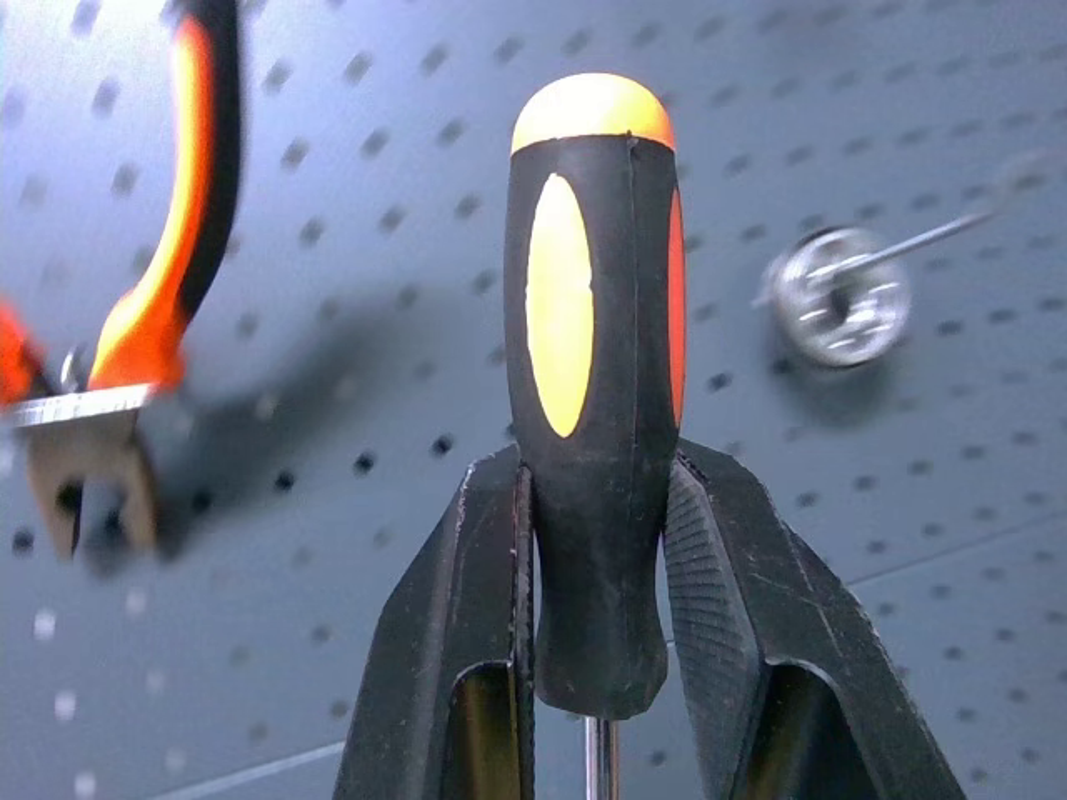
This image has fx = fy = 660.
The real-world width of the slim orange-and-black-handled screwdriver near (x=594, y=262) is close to 0.9 inches.
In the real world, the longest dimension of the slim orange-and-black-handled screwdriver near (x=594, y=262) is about 3.6 inches.
